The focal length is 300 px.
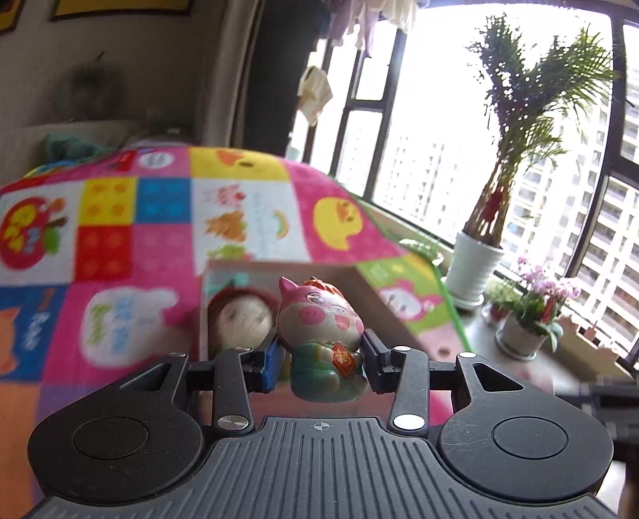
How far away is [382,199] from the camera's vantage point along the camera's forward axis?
2.840 meters

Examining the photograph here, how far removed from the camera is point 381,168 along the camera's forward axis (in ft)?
9.145

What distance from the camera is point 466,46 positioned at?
57.19 inches

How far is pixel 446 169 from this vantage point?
223.5cm

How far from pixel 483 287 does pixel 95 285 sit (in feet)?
5.825

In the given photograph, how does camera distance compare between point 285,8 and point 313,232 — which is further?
point 285,8

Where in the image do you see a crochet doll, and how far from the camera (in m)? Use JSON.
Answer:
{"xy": [243, 319], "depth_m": 0.257}

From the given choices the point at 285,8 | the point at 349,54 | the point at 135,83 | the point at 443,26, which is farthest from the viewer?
the point at 349,54

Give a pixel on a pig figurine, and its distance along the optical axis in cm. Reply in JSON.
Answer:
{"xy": [323, 339], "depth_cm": 12.1}

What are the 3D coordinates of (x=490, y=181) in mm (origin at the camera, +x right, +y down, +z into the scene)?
(964, -471, 1451)

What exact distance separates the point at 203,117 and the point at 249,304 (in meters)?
0.760

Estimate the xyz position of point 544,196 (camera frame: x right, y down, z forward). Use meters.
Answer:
(1.535, -0.465, 1.579)

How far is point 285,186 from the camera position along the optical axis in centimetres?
57.4

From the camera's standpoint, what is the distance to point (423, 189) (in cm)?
245.8

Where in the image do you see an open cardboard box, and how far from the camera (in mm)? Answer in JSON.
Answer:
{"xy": [383, 307], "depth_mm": 327}

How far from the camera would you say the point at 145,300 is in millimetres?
334

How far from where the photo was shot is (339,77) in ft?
10.255

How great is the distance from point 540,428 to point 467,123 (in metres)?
2.509

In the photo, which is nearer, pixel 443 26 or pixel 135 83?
pixel 135 83

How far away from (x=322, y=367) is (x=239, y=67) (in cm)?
90.4
